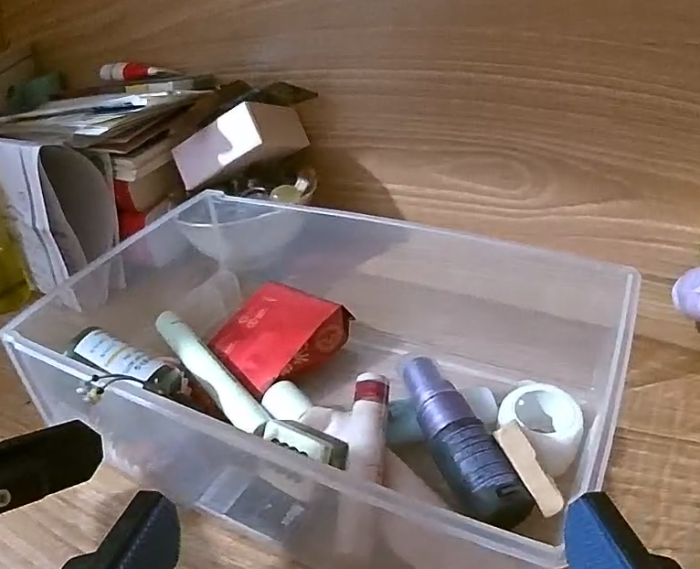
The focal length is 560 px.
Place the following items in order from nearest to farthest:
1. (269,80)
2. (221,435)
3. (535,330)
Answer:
(221,435) < (535,330) < (269,80)

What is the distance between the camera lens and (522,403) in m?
0.24

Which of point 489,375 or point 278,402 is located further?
point 489,375

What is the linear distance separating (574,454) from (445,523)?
0.355 ft

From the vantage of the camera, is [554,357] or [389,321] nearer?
[554,357]

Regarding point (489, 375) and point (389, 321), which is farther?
point (389, 321)

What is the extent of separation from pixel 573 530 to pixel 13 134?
44.0 cm

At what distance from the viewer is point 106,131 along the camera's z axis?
332 millimetres

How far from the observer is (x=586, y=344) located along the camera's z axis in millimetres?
267

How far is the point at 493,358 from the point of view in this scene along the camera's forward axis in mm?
300

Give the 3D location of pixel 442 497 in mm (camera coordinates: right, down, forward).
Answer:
(39, 88, 220)

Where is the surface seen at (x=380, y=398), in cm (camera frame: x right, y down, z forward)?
(1.3, 4.9, 23.9)

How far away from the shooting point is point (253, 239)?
34.2 centimetres

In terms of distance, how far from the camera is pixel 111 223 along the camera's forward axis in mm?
391

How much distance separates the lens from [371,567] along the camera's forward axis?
17.6cm

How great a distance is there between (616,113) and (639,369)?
16.3 cm

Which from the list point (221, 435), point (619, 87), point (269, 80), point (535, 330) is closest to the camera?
point (221, 435)

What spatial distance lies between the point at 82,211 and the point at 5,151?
0.252ft

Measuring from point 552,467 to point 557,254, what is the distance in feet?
0.33

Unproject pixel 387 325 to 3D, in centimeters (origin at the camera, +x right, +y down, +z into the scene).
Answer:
(2.2, 2.3, 32.5)

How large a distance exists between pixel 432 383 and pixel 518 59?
0.23 meters

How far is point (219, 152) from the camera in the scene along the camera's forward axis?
0.37m

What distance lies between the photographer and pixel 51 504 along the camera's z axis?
0.24 m
